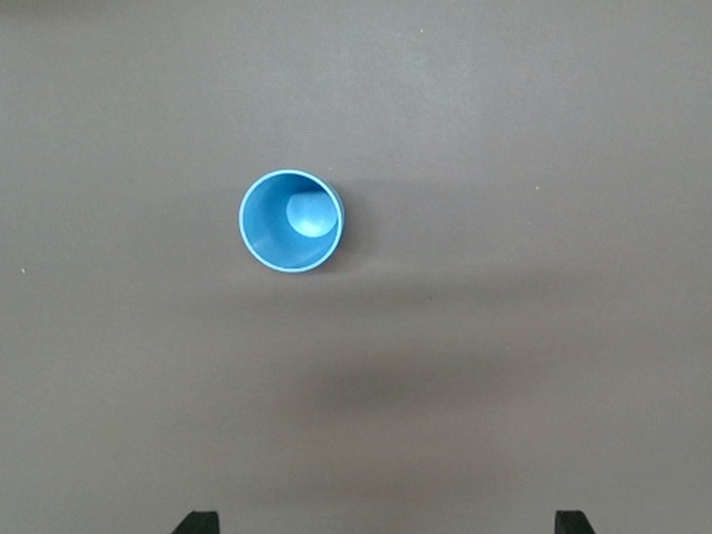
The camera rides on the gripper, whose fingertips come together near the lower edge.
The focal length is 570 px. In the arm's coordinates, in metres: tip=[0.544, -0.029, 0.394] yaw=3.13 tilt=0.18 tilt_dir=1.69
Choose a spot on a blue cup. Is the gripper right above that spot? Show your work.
Blue cup: at (292, 214)
Where the gripper would land: (403, 261)
Error right in the picture ≈ -0.105 m
Error up in the picture ≈ 0.048 m
Picture right, in the arm's axes = (cos(yaw), sin(yaw)) = (cos(3.13), sin(3.13)) = (-1.000, 0.012)
Picture up, in the arm's axes = (-sin(yaw), cos(yaw)) = (-0.012, -1.000)
Move = error right · picture right + error up · picture up = -0.105 · (-1.000, 0.012) + 0.048 · (-0.012, -1.000) = (0.104, -0.049) m
New position = tip + move = (0.544, -0.029) + (0.104, -0.049) = (0.648, -0.078) m
Length of the move = √(0.104² + (-0.049)²) = 0.115 m
Lined up (within 0.02 m)? 0.115 ≥ 0.02, so no
